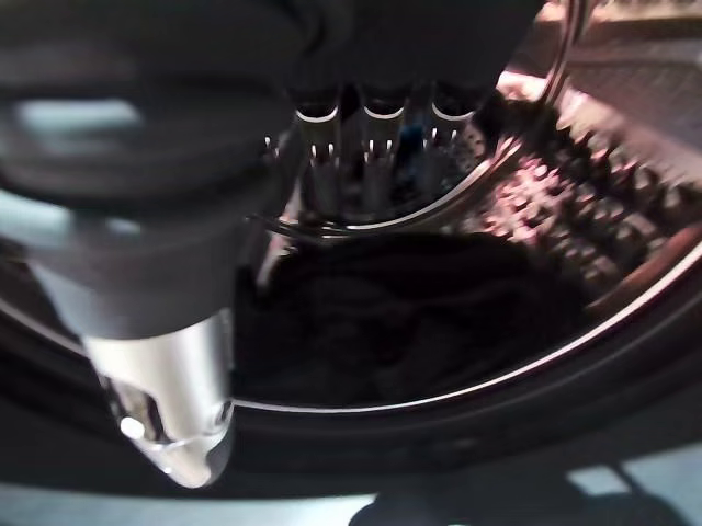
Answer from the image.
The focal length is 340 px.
I'm checking: the point at <20, 190> further than 2 cm from the camera? True or false? true
How far is the point at <635, 432> away from the point at <86, 260>? Reply in plain English. That's roughly 21.2 cm.
in the picture how much farther away the point at <635, 432> is than the point at <174, 420>
Reply in plain English. The point at <635, 432> is farther by 7.3 cm.
Estimate depth: the point at <105, 319>. Reply in plain English. Maybe 6.3 cm.
For the point at <86, 260> and the point at <210, 408>, whose distance to the camera is larger? Reply in plain English. The point at <210, 408> is further away.
What's the camera's distance to the point at <675, 346>? Reply in plain English. 14.7 cm, roughly.
